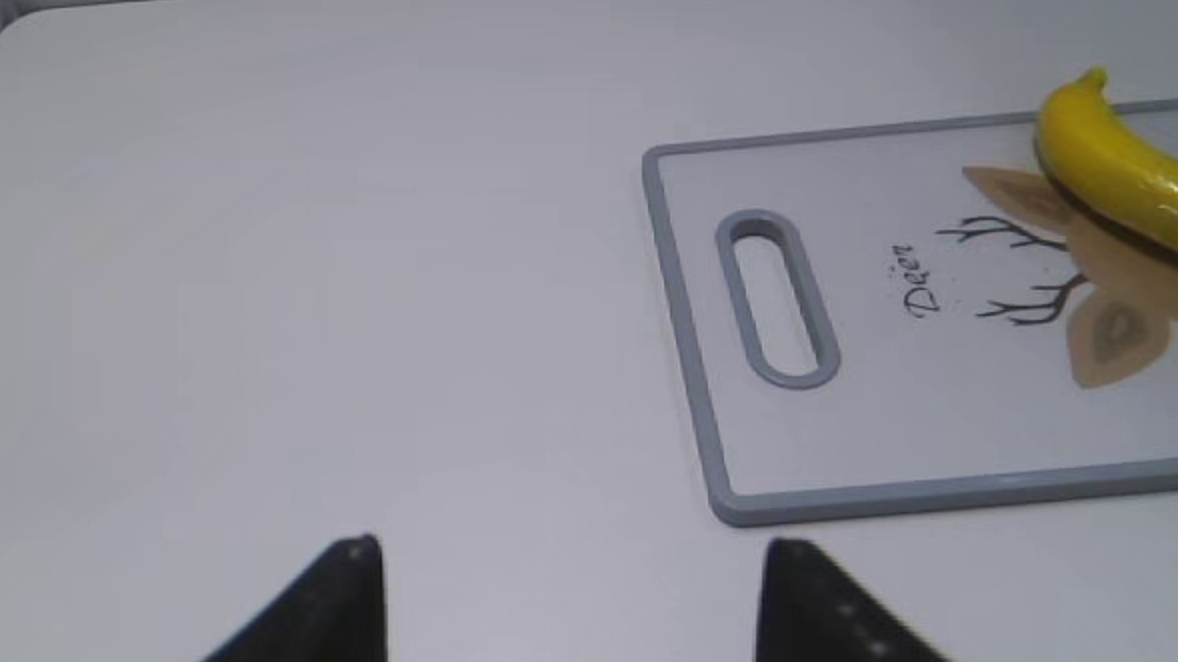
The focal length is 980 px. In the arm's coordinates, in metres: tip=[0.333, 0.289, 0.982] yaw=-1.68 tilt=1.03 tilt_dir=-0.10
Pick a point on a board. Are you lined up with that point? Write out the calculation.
Board: at (865, 423)
Going straight down, the gripper lands: below the image
Error right in the image ≈ 0.121 m
Error up in the image ≈ 0.179 m
Image right, in the arm's axes = (cos(yaw), sin(yaw)) = (cos(-1.68), sin(-1.68)) = (-0.109, -0.994)
Image up, in the arm's axes = (-sin(yaw), cos(yaw)) = (0.994, -0.109)
Move = error right * image right + error up * image up = 0.121 * (-0.109, -0.994) + 0.179 * (0.994, -0.109) = (0.165, -0.140) m
Goal = tip + move = (0.333, 0.289) + (0.165, -0.140) = (0.498, 0.149) m
Length of the move = sqrt(0.165^2 + (-0.140)^2) = 0.216 m
Lined up (within 0.02 m)? 0.216 >= 0.02, so no
